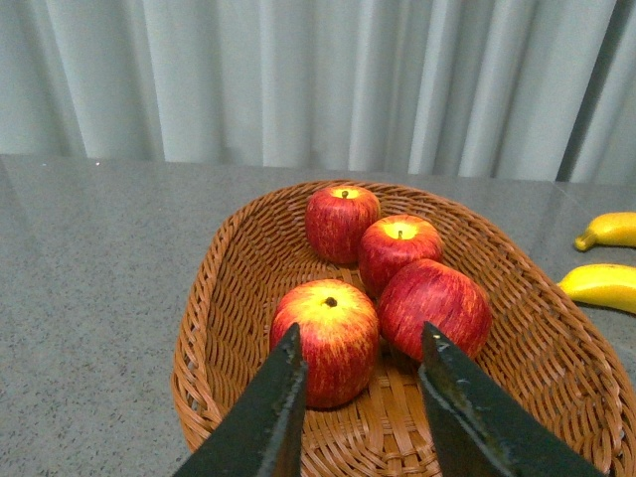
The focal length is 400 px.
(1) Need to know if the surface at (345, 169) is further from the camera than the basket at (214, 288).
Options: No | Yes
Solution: Yes
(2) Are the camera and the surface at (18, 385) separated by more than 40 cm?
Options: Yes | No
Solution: No
